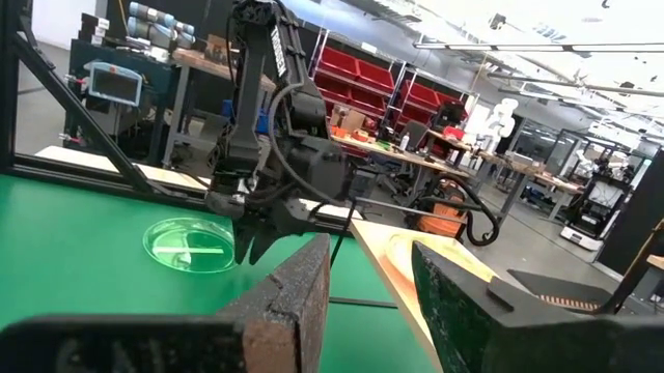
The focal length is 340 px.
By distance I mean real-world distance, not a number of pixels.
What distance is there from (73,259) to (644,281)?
9.274ft

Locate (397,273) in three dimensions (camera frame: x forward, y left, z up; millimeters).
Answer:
(371, -71, -95)

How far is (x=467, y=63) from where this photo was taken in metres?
5.081

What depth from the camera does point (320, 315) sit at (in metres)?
0.085

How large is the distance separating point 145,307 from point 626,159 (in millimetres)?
6036

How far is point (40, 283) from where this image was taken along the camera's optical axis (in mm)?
371

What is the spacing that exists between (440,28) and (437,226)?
10.297ft

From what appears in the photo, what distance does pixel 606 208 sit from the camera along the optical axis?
4571 millimetres

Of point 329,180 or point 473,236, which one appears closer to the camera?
point 329,180

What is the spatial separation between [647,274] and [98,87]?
361.7cm

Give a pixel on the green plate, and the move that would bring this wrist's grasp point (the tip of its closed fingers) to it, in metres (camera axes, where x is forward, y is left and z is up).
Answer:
[191,246], offset (0.419, 0.235, -0.074)

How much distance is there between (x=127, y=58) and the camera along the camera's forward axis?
2.118m

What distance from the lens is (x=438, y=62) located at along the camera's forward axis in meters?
5.074

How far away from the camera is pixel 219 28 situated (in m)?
3.174

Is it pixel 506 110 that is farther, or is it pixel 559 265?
pixel 559 265

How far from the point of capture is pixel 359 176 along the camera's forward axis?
304.0cm

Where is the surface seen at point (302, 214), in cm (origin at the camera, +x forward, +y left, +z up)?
(46.5, 4.3, -3.8)

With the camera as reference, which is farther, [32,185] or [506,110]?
[506,110]
